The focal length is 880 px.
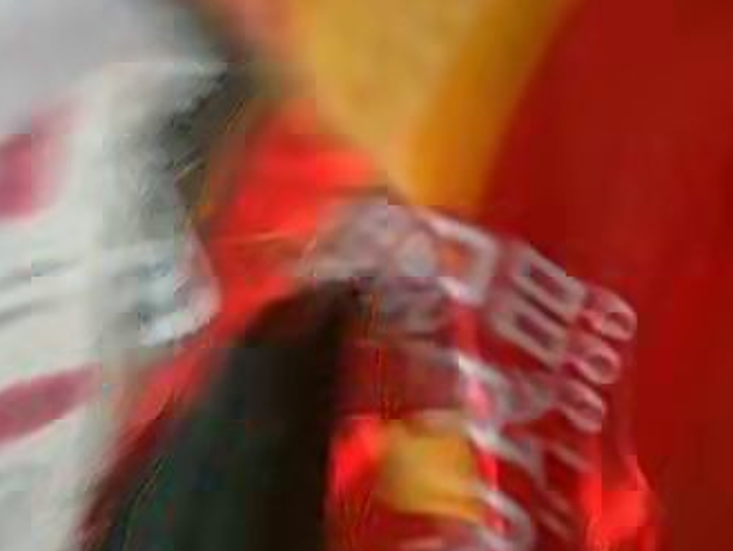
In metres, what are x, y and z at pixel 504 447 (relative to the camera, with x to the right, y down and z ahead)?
(0.013, 0.016, 0.083)

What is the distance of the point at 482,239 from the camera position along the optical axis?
0.292 feet

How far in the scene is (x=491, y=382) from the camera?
8.4 cm

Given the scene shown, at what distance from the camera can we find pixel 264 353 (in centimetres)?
8.5

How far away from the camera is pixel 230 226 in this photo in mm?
117

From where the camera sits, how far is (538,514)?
8.1cm

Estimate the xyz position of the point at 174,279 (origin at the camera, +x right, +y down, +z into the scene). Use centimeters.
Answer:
(-2.6, 0.1, 12.2)

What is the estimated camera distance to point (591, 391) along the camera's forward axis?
0.080m

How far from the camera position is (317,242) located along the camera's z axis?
109 mm

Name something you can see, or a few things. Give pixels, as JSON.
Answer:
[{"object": "red chip packet", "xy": [685, 197]}]

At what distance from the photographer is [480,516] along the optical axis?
0.091m
